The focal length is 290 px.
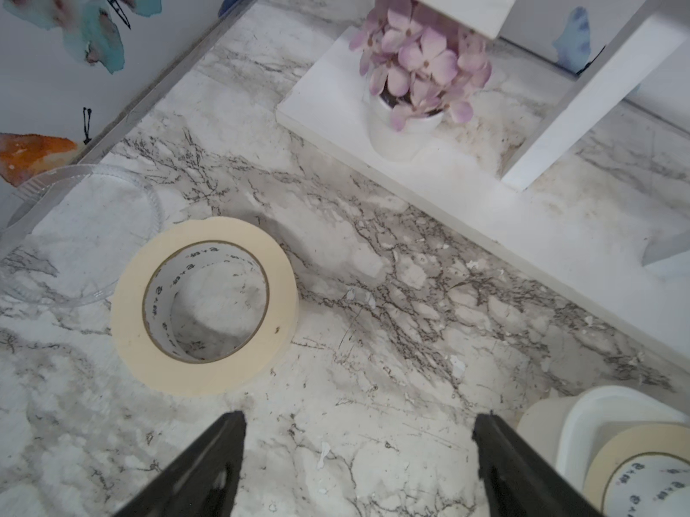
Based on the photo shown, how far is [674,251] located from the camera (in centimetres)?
24.4

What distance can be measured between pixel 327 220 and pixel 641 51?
0.23 metres

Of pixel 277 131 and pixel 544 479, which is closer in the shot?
pixel 544 479

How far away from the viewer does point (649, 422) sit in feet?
0.58

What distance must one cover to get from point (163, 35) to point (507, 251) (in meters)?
0.44

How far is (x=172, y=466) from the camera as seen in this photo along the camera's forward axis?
7.3 centimetres

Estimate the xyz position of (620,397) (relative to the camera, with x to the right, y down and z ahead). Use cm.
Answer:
(17.5, 8.3, 17.4)

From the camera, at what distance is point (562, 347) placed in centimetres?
25.0

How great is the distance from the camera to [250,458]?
0.668 feet

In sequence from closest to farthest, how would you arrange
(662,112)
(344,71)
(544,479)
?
(544,479)
(344,71)
(662,112)

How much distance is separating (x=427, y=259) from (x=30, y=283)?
1.034ft

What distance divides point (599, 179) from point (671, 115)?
22.5cm

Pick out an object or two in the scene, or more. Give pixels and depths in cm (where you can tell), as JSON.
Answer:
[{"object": "flower pot", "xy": [397, 138]}, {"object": "storage box", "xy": [613, 397], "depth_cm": 17.4}, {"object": "clear lid", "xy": [75, 233]}, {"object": "white stand", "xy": [478, 188], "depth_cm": 27.9}, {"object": "flat roll", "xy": [284, 291], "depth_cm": 20.8}]

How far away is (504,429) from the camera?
80 mm

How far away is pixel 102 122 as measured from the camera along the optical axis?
330mm

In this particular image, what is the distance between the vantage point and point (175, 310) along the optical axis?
233 millimetres

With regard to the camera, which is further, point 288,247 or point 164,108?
point 164,108

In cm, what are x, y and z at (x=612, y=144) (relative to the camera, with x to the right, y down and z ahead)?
(33.0, -13.1, 34.3)
